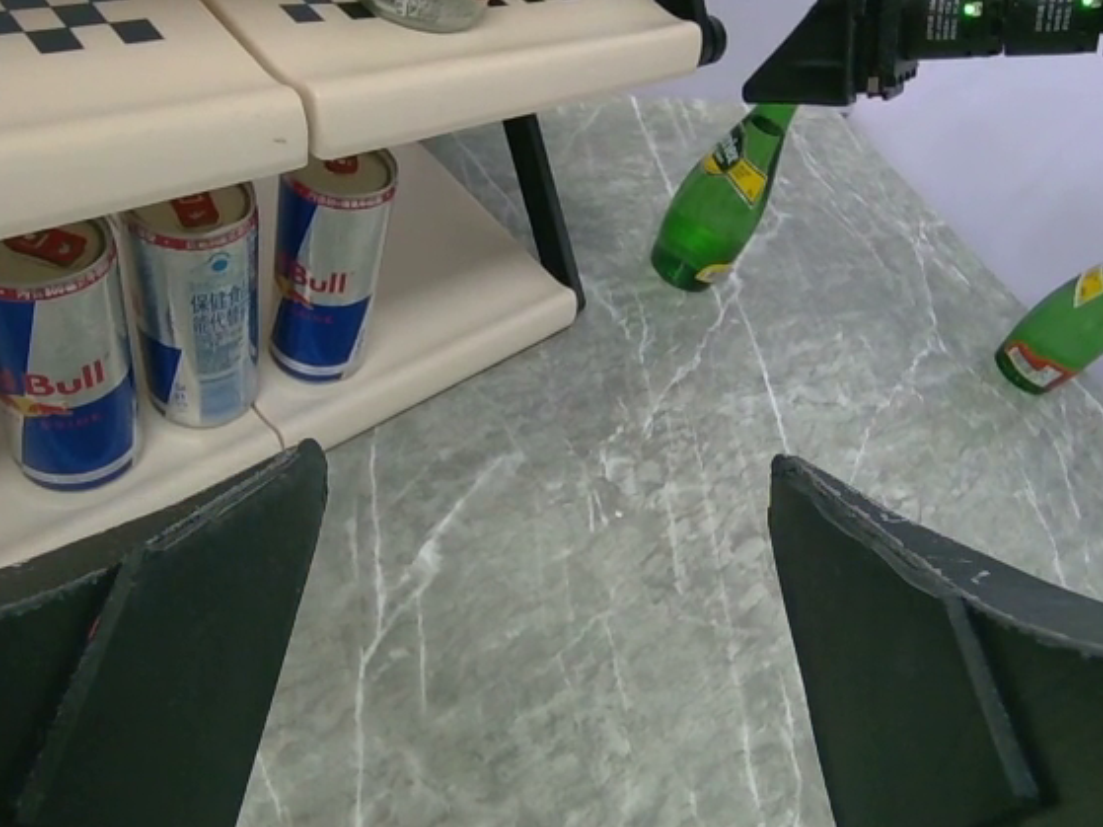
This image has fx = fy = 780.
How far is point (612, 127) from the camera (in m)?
0.77
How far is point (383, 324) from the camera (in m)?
0.47
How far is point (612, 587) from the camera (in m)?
0.44
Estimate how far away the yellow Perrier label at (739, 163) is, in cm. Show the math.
Actual size ~ 4.6 cm
Edges: (719, 145), (766, 187)
Apparent size = sqrt((766 - 719)**2 + (187 - 145)**2) = 63 px
Distance = focal length * actual size / apparent size = 780 * 4.6 / 63 = 57.0 cm
